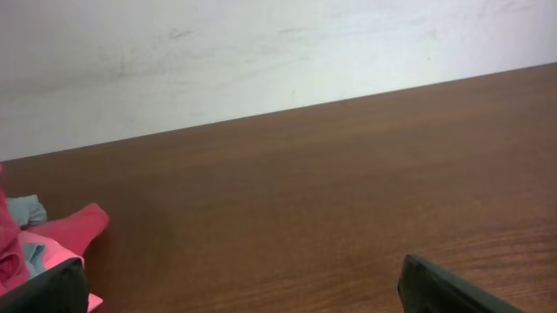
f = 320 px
the grey garment @ 28,212 left-right offset from the gripper axis (inches; positive means left)	9.6
the grey garment @ 28,212 approach depth from the gripper tips (inches)	8.8
